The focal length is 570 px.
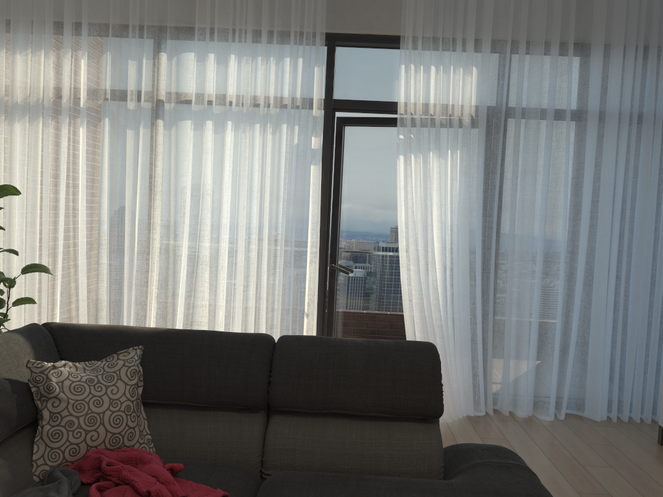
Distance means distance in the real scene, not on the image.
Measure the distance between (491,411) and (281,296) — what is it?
155 cm

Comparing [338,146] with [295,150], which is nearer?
[295,150]

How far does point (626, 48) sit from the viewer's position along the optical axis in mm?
3655

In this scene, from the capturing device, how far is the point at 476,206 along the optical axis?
3.66 meters

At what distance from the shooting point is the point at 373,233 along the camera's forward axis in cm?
416

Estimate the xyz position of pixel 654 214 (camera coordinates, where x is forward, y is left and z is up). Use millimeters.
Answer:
(3650, -2056, 216)

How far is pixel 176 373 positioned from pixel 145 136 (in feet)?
6.87

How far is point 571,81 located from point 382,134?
127 cm

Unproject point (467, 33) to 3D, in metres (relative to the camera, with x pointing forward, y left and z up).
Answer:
(3.62, -0.86, 1.35)

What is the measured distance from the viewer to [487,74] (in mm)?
3608

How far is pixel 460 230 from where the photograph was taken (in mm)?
3683

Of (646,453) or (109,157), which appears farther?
(109,157)

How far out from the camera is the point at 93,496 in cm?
159

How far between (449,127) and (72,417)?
2835mm

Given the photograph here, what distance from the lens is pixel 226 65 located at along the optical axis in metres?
3.69

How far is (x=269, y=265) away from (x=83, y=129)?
1.49 meters

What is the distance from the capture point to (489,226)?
3.68m

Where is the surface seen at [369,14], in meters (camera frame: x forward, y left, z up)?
(3.81, -0.25, 1.55)

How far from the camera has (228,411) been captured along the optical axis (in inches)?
83.9

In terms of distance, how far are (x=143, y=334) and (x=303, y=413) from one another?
0.70 meters

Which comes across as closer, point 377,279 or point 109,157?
point 109,157
